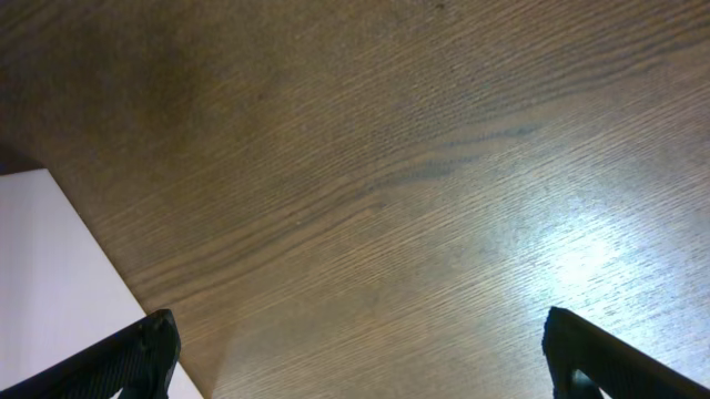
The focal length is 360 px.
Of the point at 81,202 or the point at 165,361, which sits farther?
the point at 81,202

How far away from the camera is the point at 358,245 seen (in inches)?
8.78

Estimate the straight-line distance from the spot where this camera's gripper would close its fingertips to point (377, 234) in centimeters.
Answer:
12.8

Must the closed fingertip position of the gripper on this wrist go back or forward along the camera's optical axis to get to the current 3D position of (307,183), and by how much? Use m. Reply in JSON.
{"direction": "forward", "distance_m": 0.119}

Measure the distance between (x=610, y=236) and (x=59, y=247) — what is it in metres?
0.322

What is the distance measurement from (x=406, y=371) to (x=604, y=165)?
0.181 metres

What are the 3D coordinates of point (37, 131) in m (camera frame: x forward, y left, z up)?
(0.207, 0.183, 0.039)

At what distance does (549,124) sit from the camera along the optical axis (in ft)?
0.676

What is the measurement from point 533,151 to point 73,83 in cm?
26.6

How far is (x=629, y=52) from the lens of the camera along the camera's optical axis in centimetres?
19.7

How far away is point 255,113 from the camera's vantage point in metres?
0.205

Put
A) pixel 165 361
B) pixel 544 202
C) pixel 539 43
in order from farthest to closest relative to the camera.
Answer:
pixel 544 202 → pixel 539 43 → pixel 165 361

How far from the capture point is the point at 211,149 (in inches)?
8.24

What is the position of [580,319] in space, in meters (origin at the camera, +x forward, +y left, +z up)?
(0.082, -0.053, -0.028)

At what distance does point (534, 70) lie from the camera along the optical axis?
0.653 feet

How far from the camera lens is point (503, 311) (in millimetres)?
234

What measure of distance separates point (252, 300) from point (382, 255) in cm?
8.9

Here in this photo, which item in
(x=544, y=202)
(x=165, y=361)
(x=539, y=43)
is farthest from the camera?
(x=544, y=202)

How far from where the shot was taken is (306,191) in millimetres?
215

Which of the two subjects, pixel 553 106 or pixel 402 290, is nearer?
pixel 553 106

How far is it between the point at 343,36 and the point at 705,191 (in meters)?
0.234

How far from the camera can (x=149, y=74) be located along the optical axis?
0.200 m

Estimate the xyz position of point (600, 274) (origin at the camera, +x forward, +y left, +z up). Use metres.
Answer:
(0.227, -0.159, -0.049)

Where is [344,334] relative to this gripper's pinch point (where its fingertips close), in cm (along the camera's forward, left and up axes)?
(14.3, 0.5, -5.5)

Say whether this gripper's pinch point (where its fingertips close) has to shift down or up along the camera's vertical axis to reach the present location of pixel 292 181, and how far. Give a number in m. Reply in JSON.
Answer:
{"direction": "up", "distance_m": 0.045}

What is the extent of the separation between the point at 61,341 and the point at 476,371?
243mm

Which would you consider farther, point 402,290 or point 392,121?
point 402,290
